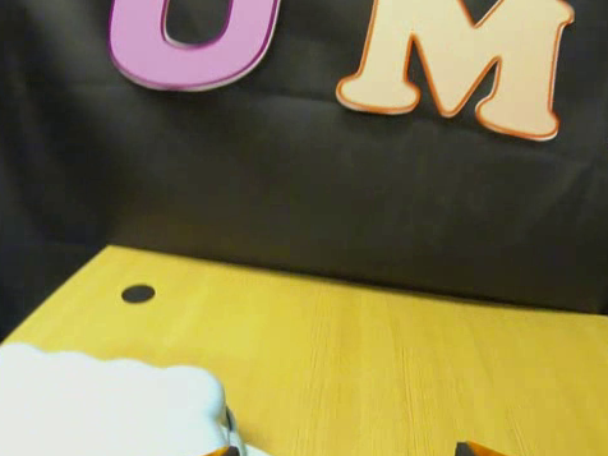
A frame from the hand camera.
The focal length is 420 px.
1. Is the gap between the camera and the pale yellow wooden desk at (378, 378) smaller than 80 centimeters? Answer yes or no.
yes
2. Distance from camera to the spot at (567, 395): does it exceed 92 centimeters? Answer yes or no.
no
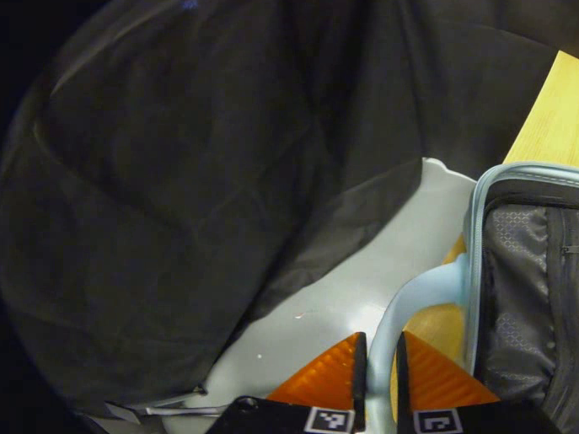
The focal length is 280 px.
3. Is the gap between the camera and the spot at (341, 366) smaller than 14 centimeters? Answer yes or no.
yes
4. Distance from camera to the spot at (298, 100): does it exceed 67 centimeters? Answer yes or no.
no
